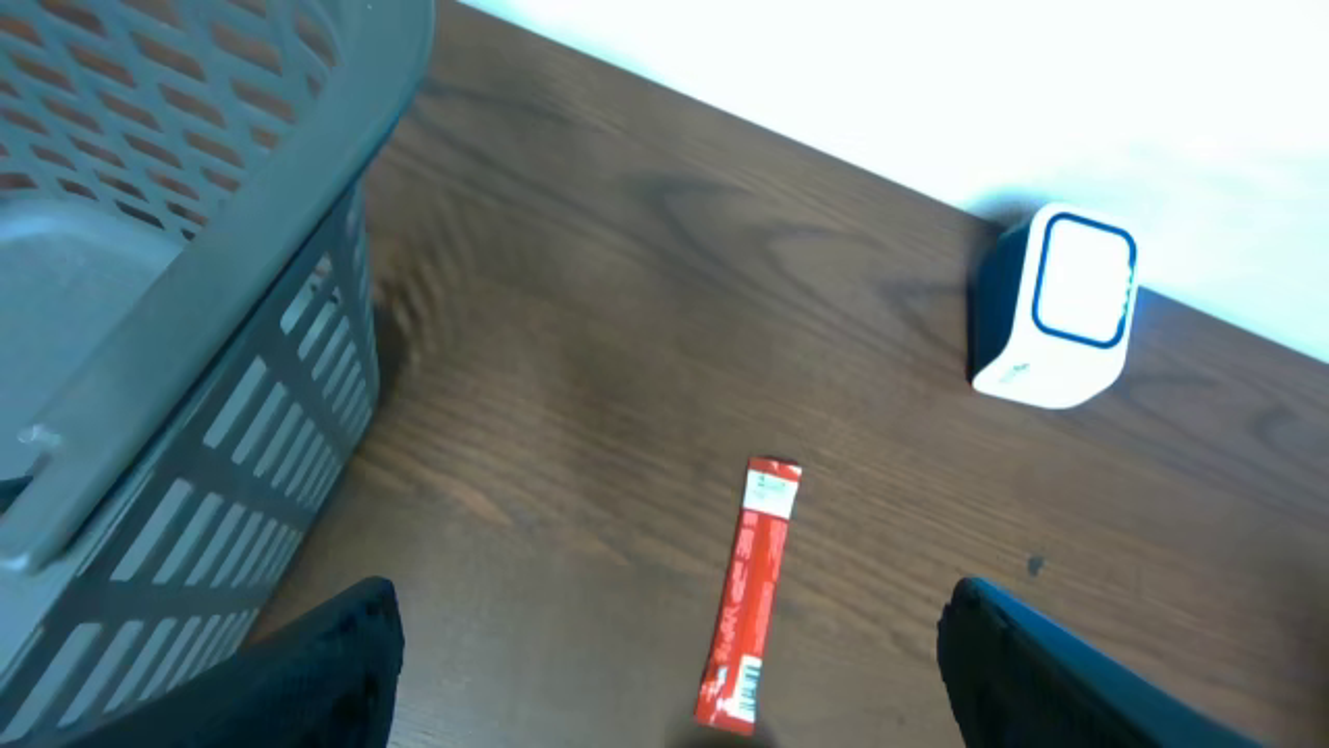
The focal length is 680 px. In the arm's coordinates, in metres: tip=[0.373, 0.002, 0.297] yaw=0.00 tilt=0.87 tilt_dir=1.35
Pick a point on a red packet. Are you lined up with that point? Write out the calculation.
Red packet: pixel (727, 703)
Spot straight below the gripper: (527, 636)
Error right in the picture ≈ 0.114 m
Error up in the picture ≈ -0.035 m
Picture right, in the arm's axes = (cos(yaw), sin(yaw)) = (cos(0.00), sin(0.00)) = (1.000, 0.000)
Picture up, in the arm's axes = (-sin(yaw), cos(yaw)) = (0.000, 1.000)
Move = error right × picture right + error up × picture up = 0.114 × (1.000, 0.000) + (-0.035) × (0.000, 1.000) = (0.114, -0.035) m
Target = tip + move = (0.373, 0.002) + (0.114, -0.035) = (0.487, -0.033) m
Distance to move = √(0.114² + (-0.035)²) = 0.119 m
Lined up (within 0.02 m)? 0.119 ≥ 0.02, so no
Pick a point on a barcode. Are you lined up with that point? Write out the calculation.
Barcode: pixel (750, 665)
Spot straight below the gripper: (527, 636)
Error right in the picture ≈ 0.127 m
Error up in the picture ≈ -0.015 m
Picture right, in the arm's axes = (cos(yaw), sin(yaw)) = (cos(0.00), sin(0.00)) = (1.000, 0.000)
Picture up, in the arm's axes = (-sin(yaw), cos(yaw)) = (0.000, 1.000)
Move = error right × picture right + error up × picture up = 0.127 × (1.000, 0.000) + (-0.015) × (0.000, 1.000) = (0.127, -0.015) m
Target = tip + move = (0.373, 0.002) + (0.127, -0.015) = (0.500, -0.013) m
Distance to move = √(0.127² + (-0.015)²) = 0.128 m
Lined up (within 0.02 m)? 0.128 ≥ 0.02, so no
